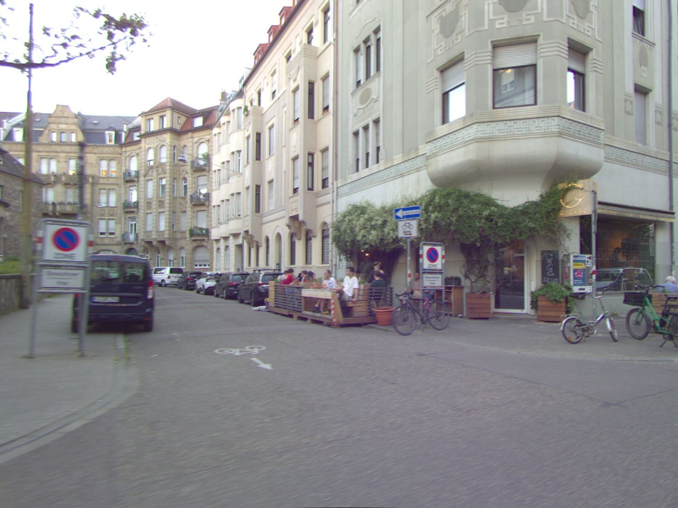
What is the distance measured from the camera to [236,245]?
36991mm

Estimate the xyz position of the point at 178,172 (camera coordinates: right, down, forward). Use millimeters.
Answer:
(-18193, -8873, 47734)

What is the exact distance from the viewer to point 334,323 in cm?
1107

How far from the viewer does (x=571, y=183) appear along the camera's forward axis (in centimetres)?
1070

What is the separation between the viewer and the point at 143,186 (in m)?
48.7

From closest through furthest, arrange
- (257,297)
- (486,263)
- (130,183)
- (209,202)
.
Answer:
(486,263) < (257,297) < (209,202) < (130,183)

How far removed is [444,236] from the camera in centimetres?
1294

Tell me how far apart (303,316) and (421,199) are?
15.9 feet

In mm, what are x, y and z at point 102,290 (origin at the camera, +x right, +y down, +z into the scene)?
(-5302, 787, 9481)

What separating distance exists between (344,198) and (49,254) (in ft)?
43.9

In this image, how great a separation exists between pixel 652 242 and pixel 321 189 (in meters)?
13.9

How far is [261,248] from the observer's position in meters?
29.9

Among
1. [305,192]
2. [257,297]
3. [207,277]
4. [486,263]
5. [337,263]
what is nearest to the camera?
[486,263]

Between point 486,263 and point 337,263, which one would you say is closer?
point 486,263

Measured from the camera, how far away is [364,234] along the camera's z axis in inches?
564

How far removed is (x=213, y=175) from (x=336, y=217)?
29.7 metres

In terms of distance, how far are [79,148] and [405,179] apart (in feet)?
171

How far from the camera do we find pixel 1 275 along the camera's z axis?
12.4m

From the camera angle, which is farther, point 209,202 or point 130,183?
point 130,183

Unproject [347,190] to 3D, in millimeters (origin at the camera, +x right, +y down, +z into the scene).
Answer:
(386, -2730, 18731)

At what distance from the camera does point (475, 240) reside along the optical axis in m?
10.8

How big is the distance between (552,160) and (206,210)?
39.8 m

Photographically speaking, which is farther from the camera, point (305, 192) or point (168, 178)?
point (168, 178)
